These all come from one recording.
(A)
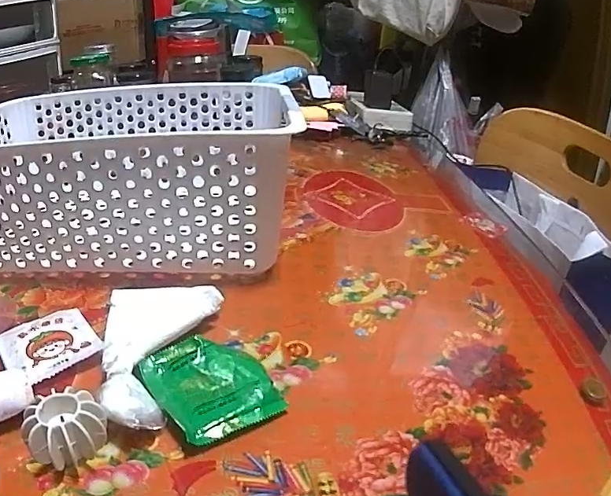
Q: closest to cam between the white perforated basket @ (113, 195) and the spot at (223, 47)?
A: white perforated basket @ (113, 195)
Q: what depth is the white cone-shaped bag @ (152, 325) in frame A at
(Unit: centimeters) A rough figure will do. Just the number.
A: 28
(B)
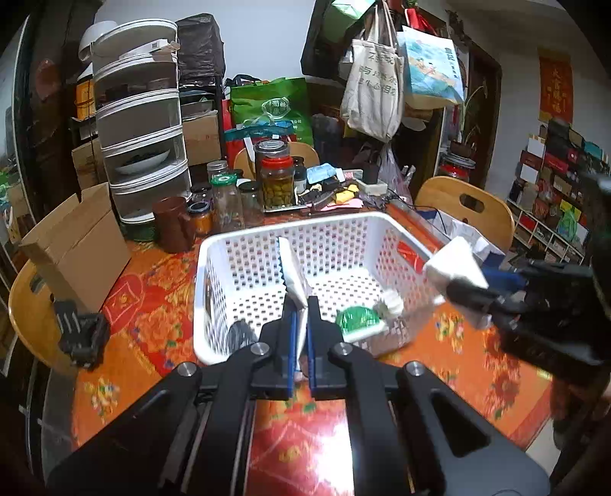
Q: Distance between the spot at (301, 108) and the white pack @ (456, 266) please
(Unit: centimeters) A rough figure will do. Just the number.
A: 112
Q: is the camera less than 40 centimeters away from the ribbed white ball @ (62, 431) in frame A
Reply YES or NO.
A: YES.
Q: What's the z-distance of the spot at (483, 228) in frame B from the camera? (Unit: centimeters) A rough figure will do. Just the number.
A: 64
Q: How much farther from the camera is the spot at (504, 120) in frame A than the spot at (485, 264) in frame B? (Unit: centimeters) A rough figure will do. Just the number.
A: 30
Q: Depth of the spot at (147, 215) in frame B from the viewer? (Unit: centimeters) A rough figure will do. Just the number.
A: 53
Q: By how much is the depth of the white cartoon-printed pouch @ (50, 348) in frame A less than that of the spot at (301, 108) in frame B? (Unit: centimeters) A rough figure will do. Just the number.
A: 76
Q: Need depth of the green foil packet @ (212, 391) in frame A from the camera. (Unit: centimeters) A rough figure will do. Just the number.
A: 25
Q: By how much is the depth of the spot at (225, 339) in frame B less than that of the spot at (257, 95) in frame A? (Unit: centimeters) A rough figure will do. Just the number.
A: 19
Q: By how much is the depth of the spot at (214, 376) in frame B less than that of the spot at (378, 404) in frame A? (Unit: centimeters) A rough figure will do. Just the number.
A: 21
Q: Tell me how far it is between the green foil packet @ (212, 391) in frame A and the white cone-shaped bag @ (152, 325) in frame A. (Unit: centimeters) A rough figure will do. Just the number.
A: 6
